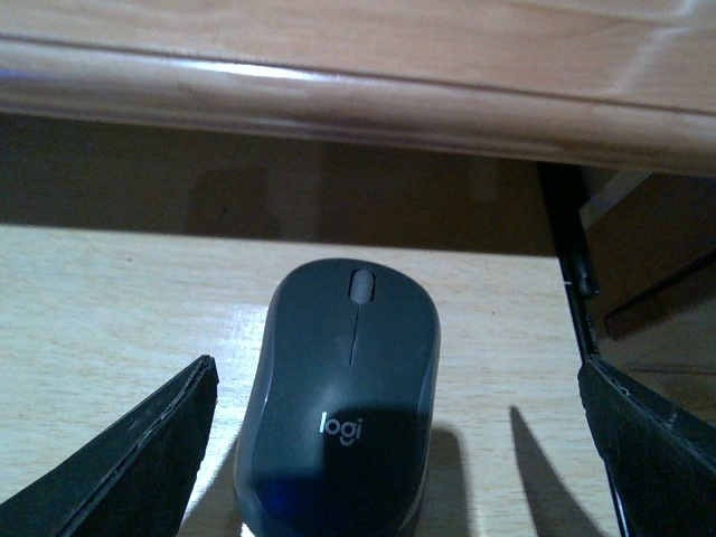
whats the distance to the mouse at [342, 392] from the gripper fingers
(in centimetres)
2cm
